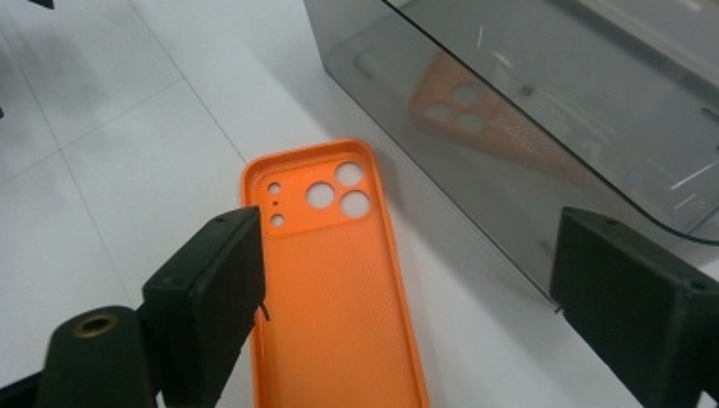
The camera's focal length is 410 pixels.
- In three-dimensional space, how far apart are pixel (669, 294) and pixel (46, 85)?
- 374 mm
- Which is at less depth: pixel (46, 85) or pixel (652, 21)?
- pixel (652, 21)
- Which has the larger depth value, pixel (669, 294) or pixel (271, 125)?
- pixel (271, 125)
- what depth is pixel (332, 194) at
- 232 mm
